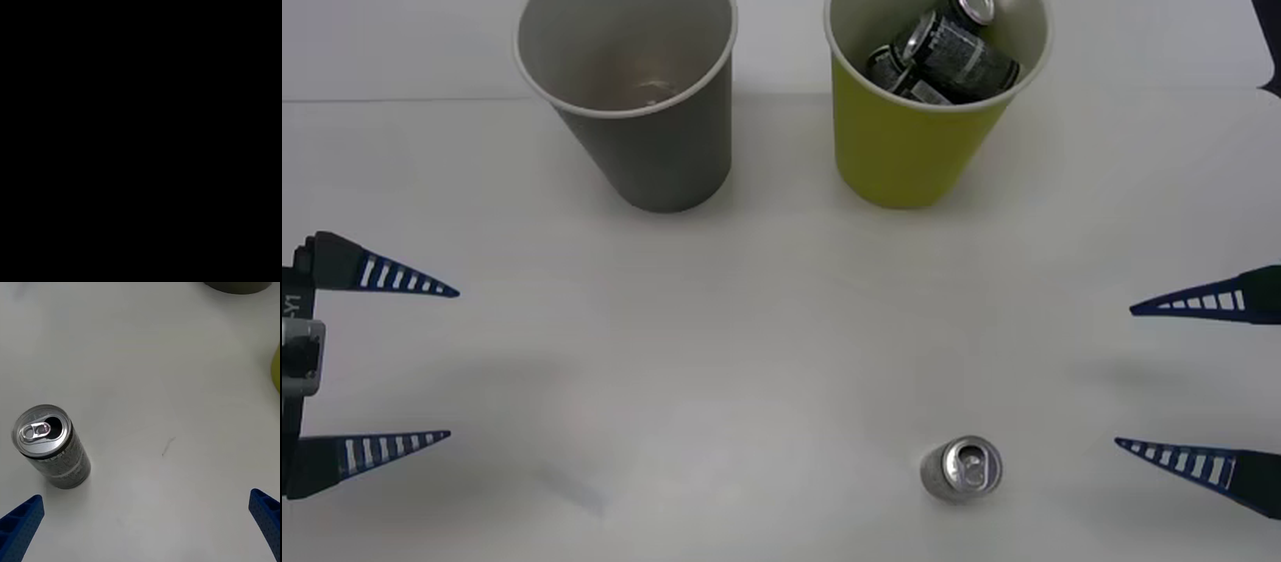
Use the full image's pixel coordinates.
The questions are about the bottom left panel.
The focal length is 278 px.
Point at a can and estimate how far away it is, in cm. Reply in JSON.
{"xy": [49, 444], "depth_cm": 23.8}
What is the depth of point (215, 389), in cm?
39.4
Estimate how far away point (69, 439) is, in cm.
24.5
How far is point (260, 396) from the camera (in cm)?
38.8
